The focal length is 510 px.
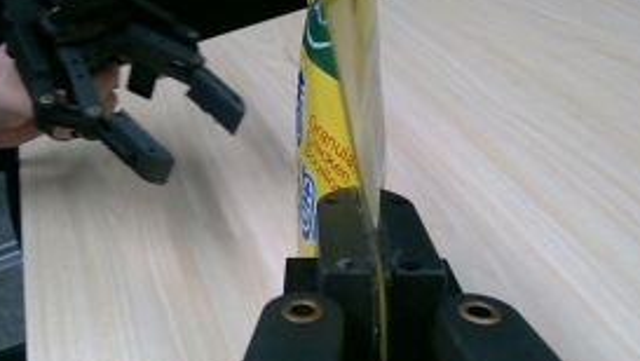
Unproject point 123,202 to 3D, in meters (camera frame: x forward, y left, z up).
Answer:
(0.366, 0.143, -0.016)

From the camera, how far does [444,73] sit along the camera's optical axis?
442 mm

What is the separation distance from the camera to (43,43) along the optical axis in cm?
27.6

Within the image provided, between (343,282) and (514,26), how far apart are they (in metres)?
0.477

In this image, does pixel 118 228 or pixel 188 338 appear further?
pixel 118 228

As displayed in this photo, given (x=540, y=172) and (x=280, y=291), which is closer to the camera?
(x=280, y=291)

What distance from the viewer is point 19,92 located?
30.2 cm

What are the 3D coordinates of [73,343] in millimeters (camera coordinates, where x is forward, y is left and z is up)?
(285, 141, -93)

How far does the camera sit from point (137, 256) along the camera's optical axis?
0.328 meters

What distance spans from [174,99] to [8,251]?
1006 mm

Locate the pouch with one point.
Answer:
[341, 62]

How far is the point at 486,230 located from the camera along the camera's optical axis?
316mm

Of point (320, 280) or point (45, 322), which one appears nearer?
point (320, 280)

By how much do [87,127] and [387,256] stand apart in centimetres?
22.4

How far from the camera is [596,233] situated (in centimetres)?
30.7

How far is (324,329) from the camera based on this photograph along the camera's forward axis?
6.6cm

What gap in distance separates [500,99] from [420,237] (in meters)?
0.353

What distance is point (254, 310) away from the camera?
29.1 cm
